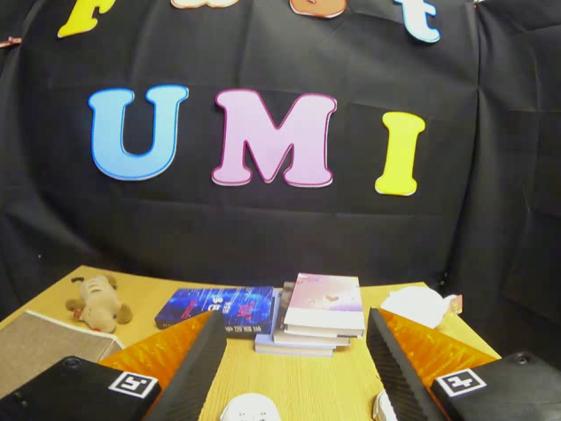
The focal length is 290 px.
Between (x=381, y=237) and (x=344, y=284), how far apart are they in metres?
0.313

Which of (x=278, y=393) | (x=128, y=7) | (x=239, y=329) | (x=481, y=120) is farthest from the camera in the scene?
(x=481, y=120)

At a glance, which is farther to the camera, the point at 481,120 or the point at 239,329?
the point at 481,120

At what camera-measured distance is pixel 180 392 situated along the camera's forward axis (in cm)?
7.5

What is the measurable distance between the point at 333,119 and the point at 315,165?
0.172m

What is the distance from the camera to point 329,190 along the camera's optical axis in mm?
872

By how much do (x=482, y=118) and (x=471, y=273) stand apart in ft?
2.270

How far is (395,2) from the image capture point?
74.6 centimetres

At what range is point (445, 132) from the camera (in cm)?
86.8

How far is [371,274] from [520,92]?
964 mm

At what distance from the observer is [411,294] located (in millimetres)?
576

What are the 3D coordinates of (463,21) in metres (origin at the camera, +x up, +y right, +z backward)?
(0.891, 0.745, -0.768)

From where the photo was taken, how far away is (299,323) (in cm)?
52.0

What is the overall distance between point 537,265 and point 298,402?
2.899 ft

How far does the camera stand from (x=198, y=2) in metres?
0.689

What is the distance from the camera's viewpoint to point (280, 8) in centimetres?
72.6

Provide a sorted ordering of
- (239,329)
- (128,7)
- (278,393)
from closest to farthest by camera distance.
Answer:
(278,393) → (239,329) → (128,7)

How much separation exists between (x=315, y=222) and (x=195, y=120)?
0.504 metres

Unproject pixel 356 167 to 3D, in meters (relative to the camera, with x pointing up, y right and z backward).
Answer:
(0.153, 0.234, -0.866)

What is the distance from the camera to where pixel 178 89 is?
0.760m

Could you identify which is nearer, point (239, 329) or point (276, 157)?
point (239, 329)

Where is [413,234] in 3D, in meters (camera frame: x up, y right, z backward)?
(-0.101, 0.460, -0.937)

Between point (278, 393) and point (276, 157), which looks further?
point (276, 157)
